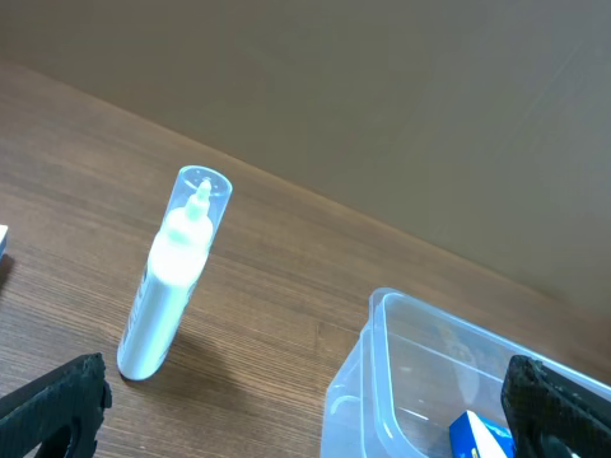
Q: Is pixel (224, 20) or is pixel (303, 192) the farther one from the camera?
A: Pixel (303, 192)
Q: Looking at this photo, what's the depth of pixel (383, 57)?
A: Approximately 0.518 meters
Q: Looking at this photo, what's the depth of pixel (166, 363)?
A: Approximately 0.279 meters
Q: Estimate the camera's range to pixel (19, 228).
A: Approximately 0.320 meters
Q: Report the point-to-point distance between pixel (499, 286) and pixel (166, 363).
A: Approximately 0.531 meters
Q: how far away is pixel (173, 43) from the camera in this shot
A: Approximately 0.524 meters
Q: I want to know how far pixel (19, 228) is from pixel (303, 192).
A: Approximately 0.363 meters
